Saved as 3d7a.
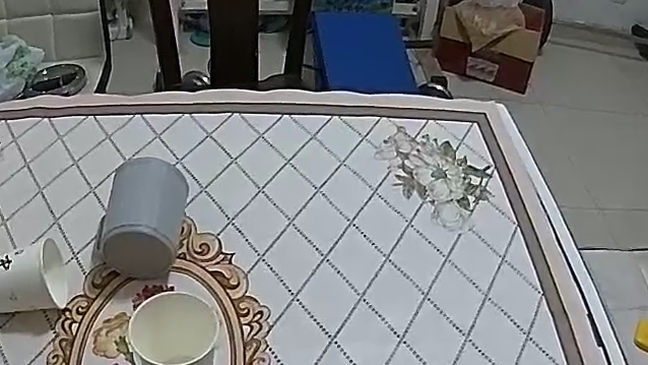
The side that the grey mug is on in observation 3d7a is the left.
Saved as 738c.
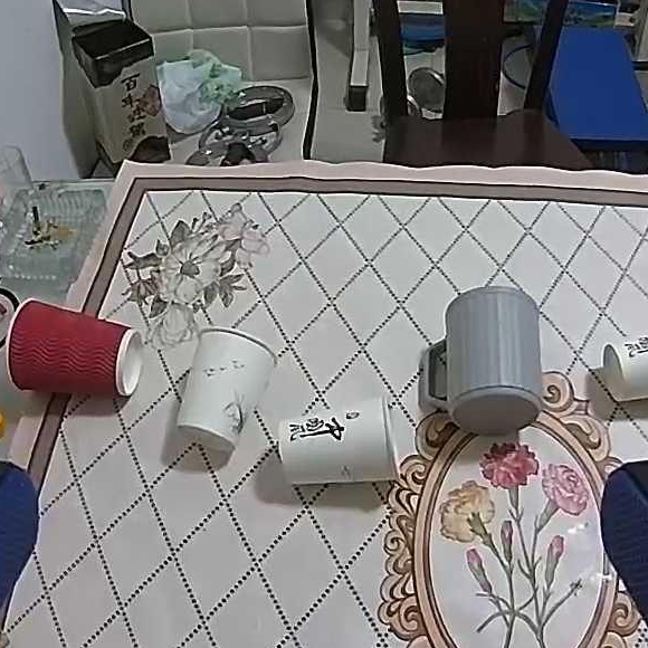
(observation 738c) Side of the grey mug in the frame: right.
